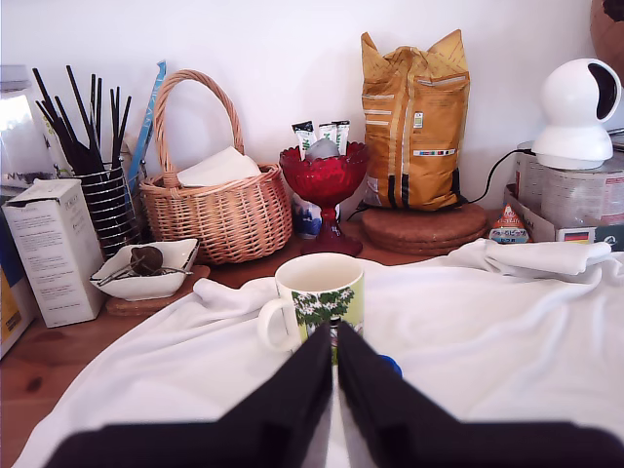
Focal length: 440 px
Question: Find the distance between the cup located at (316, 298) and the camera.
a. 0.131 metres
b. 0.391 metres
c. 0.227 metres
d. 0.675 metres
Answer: b. 0.391 metres

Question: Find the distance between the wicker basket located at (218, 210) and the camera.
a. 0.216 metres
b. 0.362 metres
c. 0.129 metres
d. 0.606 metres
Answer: d. 0.606 metres

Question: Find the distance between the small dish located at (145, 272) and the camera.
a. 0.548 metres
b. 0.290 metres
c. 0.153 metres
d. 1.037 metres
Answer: a. 0.548 metres

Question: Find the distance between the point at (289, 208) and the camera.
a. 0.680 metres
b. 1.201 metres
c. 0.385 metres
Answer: a. 0.680 metres

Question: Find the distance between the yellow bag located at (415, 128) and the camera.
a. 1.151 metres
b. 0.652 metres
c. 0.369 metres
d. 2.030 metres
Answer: b. 0.652 metres

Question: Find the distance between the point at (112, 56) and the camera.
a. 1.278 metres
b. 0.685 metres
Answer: b. 0.685 metres

